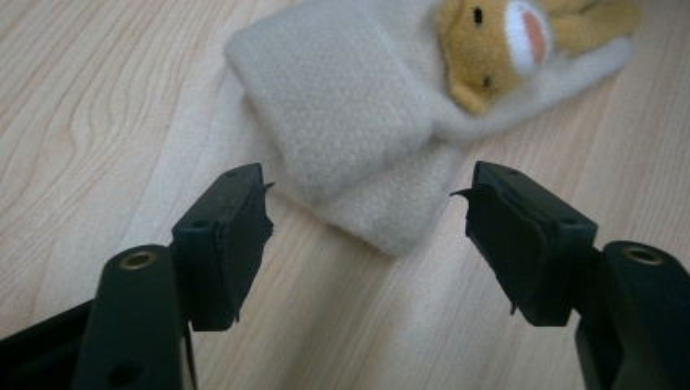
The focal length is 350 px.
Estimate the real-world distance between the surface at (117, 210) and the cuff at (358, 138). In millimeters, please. 98 millimetres
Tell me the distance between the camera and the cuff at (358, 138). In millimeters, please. 128 millimetres
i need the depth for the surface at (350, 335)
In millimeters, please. 134 millimetres
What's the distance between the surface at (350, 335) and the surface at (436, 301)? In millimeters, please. 37 millimetres
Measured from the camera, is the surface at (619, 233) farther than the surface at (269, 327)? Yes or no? yes
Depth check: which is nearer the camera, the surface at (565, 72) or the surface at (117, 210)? the surface at (117, 210)
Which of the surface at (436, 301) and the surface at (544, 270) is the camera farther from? the surface at (436, 301)
